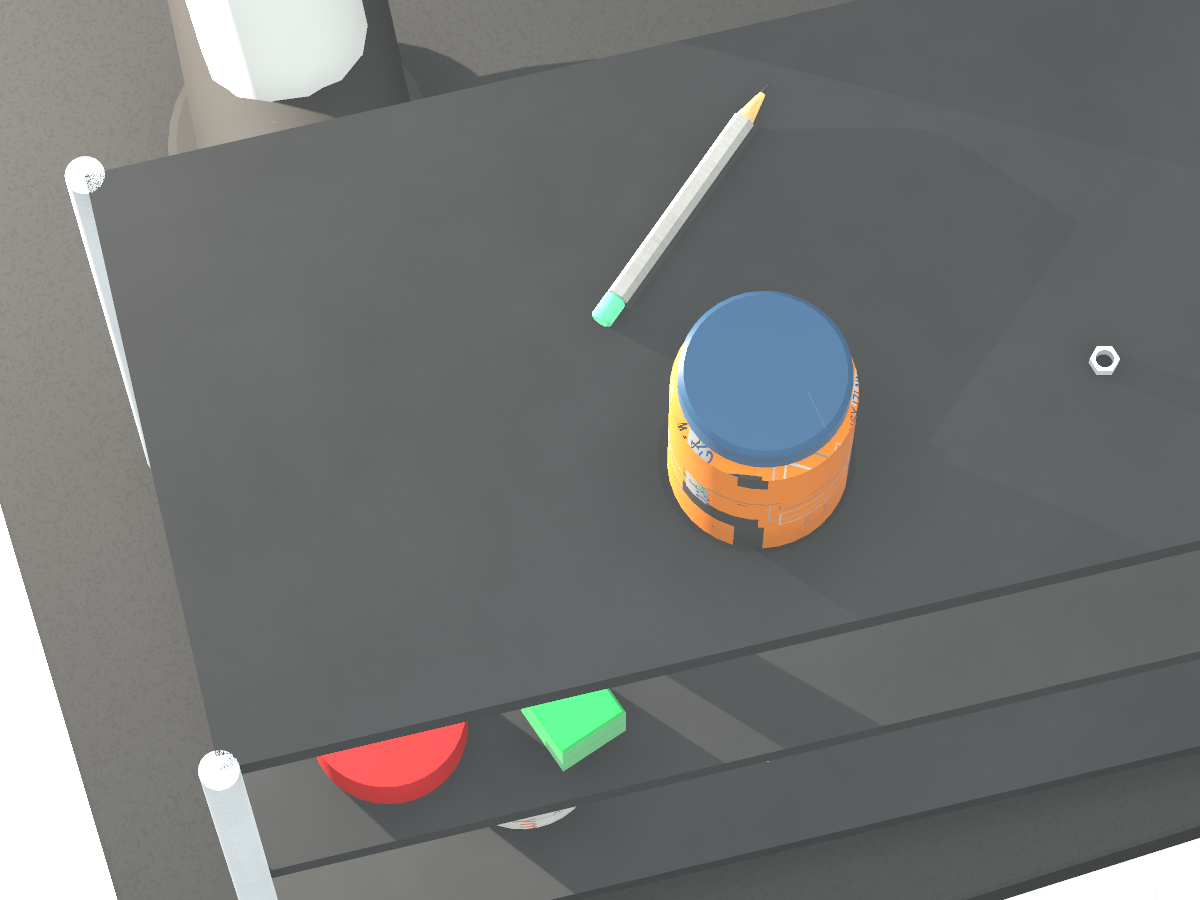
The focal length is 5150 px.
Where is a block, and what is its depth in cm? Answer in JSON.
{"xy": [577, 724], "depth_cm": 199.0}
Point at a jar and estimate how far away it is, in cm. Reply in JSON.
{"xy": [761, 419], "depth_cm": 176.8}
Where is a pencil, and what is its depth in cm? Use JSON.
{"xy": [677, 212], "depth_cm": 189.8}
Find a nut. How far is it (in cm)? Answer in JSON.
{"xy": [1108, 352], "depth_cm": 188.5}
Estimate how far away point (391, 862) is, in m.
2.175
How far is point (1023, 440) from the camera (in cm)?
187.9
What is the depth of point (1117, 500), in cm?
187.2
